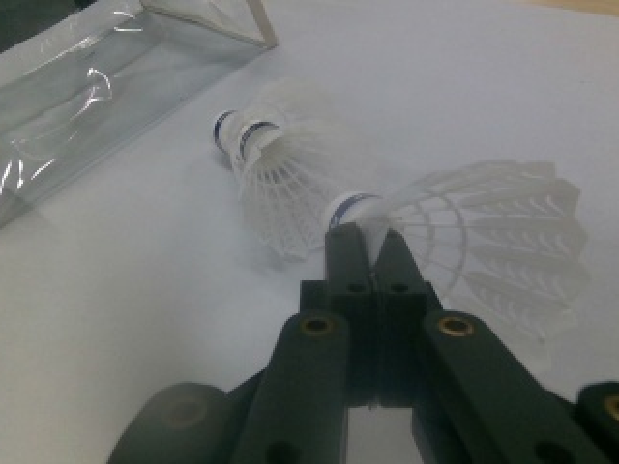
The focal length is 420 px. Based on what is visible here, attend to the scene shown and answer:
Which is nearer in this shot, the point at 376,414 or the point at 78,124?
the point at 376,414

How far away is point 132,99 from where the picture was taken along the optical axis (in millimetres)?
327

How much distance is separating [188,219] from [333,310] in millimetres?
164

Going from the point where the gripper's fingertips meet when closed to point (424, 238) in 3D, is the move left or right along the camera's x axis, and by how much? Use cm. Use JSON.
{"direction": "right", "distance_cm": 2.7}

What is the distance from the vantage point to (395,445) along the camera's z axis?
5.36 inches

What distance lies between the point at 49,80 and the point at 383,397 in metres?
0.427

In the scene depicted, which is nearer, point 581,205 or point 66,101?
point 581,205

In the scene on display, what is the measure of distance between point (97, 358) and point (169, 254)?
0.189 ft

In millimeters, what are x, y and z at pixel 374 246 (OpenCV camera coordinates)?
(18, 4, 115)

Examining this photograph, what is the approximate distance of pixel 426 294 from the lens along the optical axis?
3.14 inches

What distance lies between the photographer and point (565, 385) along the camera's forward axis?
0.417 ft

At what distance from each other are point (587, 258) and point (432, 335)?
0.429ft

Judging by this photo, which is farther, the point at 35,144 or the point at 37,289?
the point at 35,144

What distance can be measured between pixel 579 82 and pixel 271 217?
0.188 meters

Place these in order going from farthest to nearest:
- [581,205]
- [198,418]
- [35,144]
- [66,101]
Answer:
[66,101], [35,144], [581,205], [198,418]

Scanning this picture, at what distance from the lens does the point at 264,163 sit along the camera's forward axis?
206 millimetres

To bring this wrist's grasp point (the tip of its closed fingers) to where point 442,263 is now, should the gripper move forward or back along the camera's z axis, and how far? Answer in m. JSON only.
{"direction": "forward", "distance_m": 0.031}

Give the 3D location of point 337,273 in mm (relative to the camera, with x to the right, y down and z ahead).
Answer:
(6, 9, 90)

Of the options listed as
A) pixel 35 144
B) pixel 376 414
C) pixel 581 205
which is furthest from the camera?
pixel 35 144

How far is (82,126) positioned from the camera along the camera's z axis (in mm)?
318

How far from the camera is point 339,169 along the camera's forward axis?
196 millimetres

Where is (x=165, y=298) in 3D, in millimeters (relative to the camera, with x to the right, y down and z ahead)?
(-67, 31, 198)

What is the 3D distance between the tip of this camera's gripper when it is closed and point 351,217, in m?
0.031

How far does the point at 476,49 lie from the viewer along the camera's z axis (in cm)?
27.1

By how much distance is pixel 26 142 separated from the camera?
1.051 feet

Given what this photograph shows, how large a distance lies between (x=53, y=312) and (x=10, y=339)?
0.021 metres

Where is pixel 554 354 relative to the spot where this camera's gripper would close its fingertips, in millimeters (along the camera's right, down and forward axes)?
(66, 33, 20)
